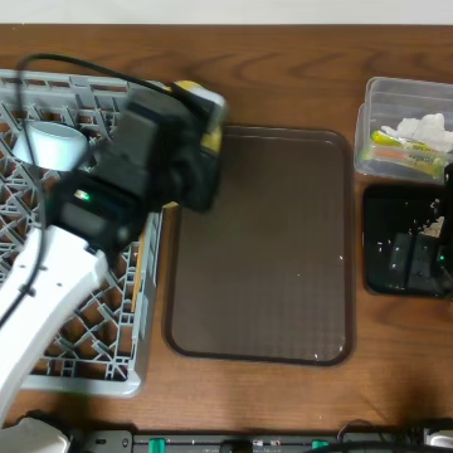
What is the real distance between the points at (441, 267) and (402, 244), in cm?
6.9
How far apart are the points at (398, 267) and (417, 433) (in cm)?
20.5
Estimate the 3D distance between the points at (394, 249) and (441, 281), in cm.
6.9
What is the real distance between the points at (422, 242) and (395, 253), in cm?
3.5
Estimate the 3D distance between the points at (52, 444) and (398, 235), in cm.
47.6
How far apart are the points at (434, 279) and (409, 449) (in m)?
0.211
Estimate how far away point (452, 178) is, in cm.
60.4
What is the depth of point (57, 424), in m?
0.702
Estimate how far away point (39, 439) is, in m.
0.624
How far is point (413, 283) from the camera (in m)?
0.672
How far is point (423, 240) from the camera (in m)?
0.683
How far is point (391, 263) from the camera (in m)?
0.700
